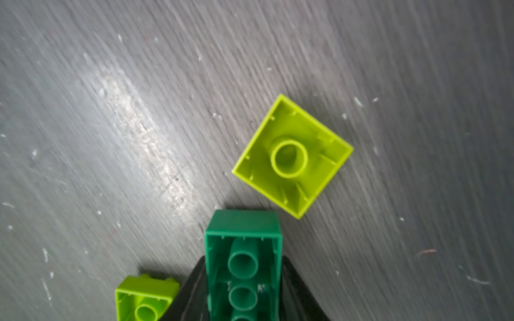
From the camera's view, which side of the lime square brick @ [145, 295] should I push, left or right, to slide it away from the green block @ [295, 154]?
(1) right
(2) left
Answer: 1
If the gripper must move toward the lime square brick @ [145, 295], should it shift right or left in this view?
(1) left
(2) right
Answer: 1
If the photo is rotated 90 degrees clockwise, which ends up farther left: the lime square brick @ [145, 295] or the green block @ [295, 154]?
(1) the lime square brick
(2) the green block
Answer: 1
